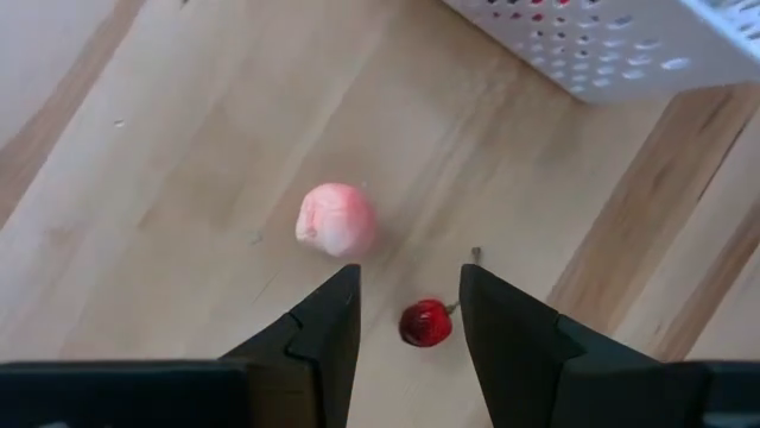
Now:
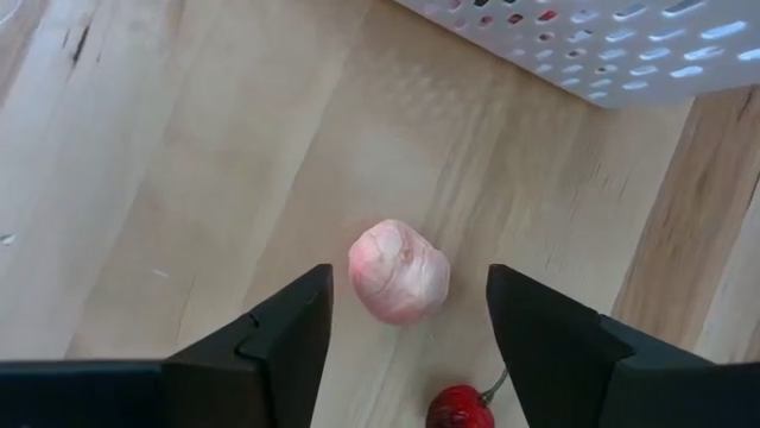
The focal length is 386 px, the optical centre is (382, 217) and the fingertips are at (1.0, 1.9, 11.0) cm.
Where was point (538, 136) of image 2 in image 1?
[528, 117]
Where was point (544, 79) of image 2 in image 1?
[538, 69]
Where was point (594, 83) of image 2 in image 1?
[574, 78]
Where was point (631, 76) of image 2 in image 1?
[599, 75]
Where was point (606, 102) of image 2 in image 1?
[585, 96]
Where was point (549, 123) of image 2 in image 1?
[538, 107]
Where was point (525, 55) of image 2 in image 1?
[523, 47]
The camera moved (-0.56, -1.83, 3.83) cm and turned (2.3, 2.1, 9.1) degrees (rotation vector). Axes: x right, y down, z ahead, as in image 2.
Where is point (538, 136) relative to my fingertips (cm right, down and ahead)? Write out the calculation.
In image 1: (528, 117)
Lens distortion: small
With the camera's turn undone = (528, 117) rotated by (-2.3, -2.1, -9.1) degrees = (495, 114)
Disparity in x = 495 − 538 = -43 px
Pixels from centre = 495 − 382 = 113 px
Depth = (focal length × move right − pixels from centre × move ahead) ÷ disparity = (386 × (-0.56) − 113 × 3.83) ÷ (-43) = (-216.16 − 432.79) ÷ (-43) = -648.95 ÷ (-43) = 15.1 cm
Right of the camera = (x − centre x) × depth ÷ focal length = (538 − 382) × 15.1 ÷ 386 = 6.1 cm
Down from the camera = (y − centre y) × depth ÷ focal length = (136 − 217) × 15.1 ÷ 386 = -3.2 cm
Offset = (right, down, depth) − fingertips = (6.1, -3.2, 15.1) − (1.0, 1.9, 11.0) = (5.1, -5.1, 4.1) cm
Between the fingers? no
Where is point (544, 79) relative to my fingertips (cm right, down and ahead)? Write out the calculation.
In image 1: (538, 69)
Lens distortion: small
With the camera's turn undone = (538, 69) rotated by (-2.3, -2.1, -9.1) degrees = (496, 67)
Disparity in x = 496 − 544 = -48 px
Pixels from centre = 496 − 382 = 114 px
Depth = (focal length × move right − pixels from centre × move ahead) ÷ disparity = (386 × (-0.56) − 114 × 3.83) ÷ (-48) = (-216.16 − 436.62) ÷ (-48) = -652.78 ÷ (-48) = 13.6 cm
Right of the camera = (x − centre x) × depth ÷ focal length = (544 − 382) × 13.6 ÷ 386 = 5.7 cm
Down from the camera = (y − centre y) × depth ÷ focal length = (79 − 217) × 13.6 ÷ 386 = -4.9 cm
Offset = (right, down, depth) − fingertips = (5.7, -4.9, 13.6) − (1.0, 1.9, 11.0) = (4.7, -6.8, 2.6) cm
Between the fingers? no
